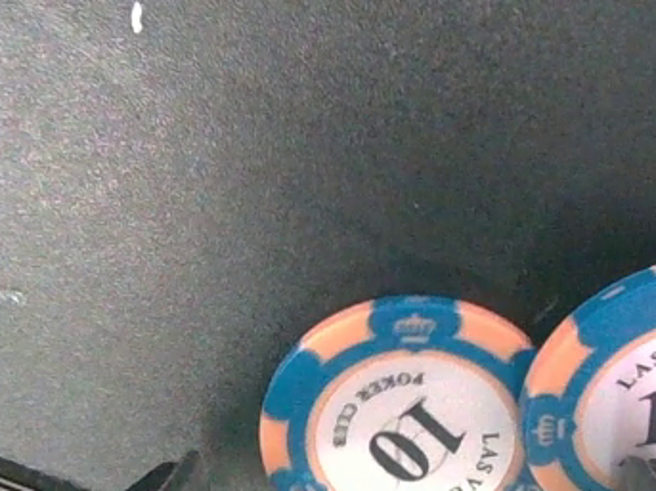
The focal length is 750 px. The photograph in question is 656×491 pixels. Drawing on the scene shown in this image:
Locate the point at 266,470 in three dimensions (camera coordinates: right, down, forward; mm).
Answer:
(-8, 29, 99)

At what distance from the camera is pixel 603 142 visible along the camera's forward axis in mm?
82

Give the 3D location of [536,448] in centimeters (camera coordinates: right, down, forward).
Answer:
(2.6, 2.6, 9.2)

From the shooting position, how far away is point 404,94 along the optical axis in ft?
0.273

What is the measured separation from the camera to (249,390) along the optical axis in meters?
0.099

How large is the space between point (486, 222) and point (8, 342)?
64mm

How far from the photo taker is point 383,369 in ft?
0.307

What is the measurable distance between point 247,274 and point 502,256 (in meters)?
0.031

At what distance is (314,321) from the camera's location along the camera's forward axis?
95 millimetres

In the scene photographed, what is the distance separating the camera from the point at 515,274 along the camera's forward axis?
0.089m

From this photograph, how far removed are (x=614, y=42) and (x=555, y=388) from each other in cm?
4.1

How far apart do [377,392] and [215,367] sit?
0.84 inches

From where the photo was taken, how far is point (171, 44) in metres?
0.084

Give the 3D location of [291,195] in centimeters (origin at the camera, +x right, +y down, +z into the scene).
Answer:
(-0.4, -0.6, 8.9)

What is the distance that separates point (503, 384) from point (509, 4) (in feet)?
0.150

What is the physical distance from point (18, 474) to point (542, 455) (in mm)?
80

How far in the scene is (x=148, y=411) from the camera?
0.102 m

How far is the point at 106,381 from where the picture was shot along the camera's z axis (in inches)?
3.99
